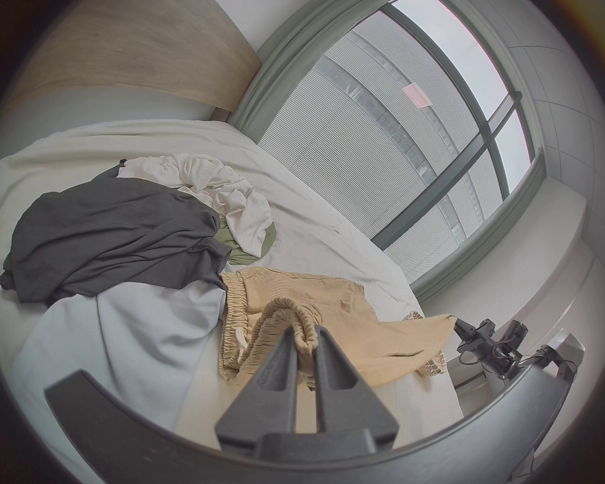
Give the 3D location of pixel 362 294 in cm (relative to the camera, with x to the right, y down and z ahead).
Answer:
(19.6, 16.7, 49.3)

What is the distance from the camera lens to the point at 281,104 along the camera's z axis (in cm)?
84.0

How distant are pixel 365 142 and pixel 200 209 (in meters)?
1.237

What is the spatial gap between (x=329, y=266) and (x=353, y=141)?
102.2 cm

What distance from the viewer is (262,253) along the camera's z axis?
1.105 ft

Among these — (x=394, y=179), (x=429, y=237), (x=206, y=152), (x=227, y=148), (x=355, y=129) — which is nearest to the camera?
(x=206, y=152)

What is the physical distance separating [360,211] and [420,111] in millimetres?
983

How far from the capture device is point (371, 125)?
3.208ft

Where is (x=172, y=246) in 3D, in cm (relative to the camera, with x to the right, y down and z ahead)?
(-15.6, 0.5, 16.6)

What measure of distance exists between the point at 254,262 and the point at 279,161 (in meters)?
1.012

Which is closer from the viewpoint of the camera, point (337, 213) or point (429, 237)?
point (337, 213)

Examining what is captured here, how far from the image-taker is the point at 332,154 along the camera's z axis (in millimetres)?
1091

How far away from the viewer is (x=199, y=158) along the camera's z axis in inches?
10.90

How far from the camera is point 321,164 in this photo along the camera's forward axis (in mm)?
1125

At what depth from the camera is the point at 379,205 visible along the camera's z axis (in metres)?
1.303

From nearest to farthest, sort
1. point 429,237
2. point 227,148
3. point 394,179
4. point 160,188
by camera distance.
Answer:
point 160,188, point 227,148, point 394,179, point 429,237

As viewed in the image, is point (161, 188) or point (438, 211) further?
point (438, 211)

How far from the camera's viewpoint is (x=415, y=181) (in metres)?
1.189

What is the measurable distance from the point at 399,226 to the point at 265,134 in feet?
4.318

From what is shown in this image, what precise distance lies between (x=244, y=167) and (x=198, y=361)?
0.585 metres

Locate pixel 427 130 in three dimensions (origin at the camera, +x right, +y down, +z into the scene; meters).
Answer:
(1.017, -0.902, 0.946)

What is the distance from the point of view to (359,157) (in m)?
1.099
